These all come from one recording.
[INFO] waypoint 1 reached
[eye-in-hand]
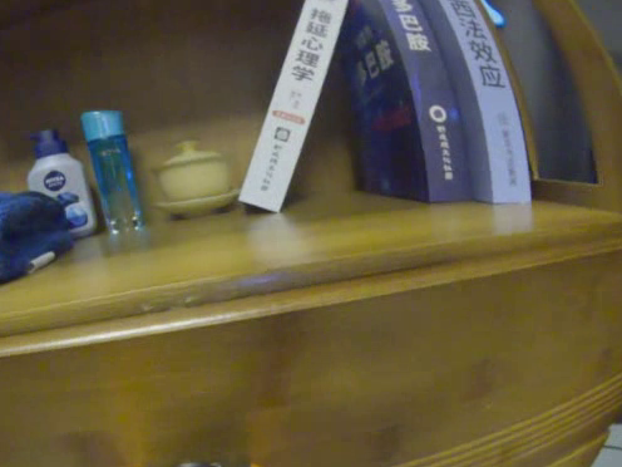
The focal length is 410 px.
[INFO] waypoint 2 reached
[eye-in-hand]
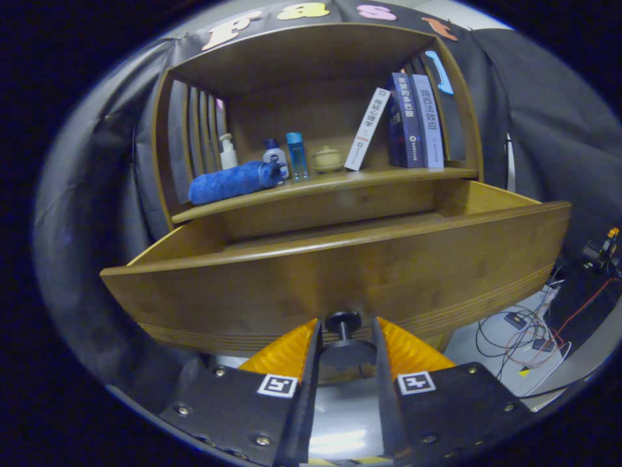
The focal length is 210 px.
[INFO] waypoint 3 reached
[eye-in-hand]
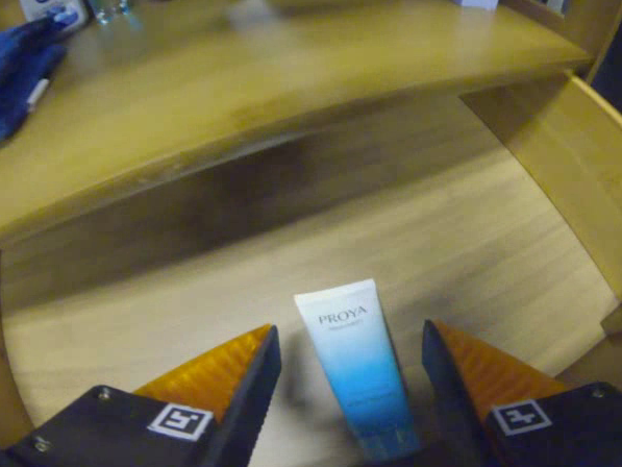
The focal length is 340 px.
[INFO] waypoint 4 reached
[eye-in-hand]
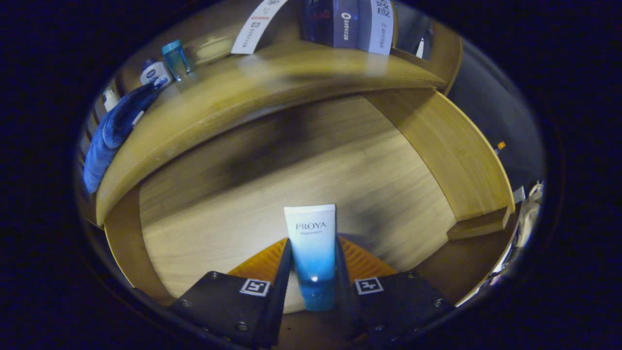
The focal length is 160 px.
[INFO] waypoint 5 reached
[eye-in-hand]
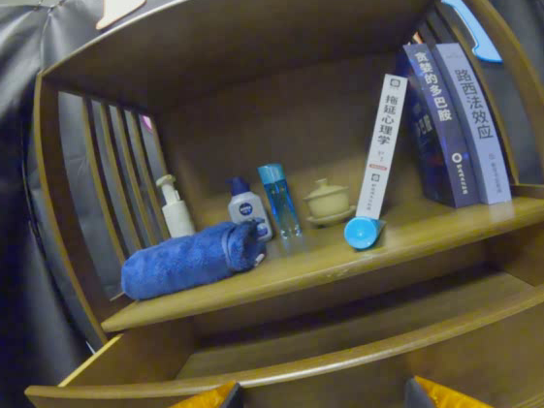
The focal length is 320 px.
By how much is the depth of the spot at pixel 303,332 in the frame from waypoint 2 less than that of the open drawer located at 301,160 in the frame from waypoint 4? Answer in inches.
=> 3.0 inches.
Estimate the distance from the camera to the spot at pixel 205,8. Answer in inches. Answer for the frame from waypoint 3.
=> Approx. 8.0 inches.
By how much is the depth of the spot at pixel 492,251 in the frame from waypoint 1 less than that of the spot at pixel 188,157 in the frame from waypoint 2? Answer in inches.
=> 8.7 inches.
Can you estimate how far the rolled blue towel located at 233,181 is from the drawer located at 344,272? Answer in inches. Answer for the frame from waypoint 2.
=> Approx. 11.9 inches.
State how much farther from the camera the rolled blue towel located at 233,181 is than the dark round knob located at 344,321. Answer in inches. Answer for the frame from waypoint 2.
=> Approx. 8.5 inches.
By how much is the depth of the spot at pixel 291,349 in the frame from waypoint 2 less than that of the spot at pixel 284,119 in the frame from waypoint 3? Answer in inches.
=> 1.1 inches.
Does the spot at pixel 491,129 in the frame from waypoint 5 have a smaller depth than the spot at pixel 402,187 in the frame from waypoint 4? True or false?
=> False.
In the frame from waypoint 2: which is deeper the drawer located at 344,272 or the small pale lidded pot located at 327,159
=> The small pale lidded pot.
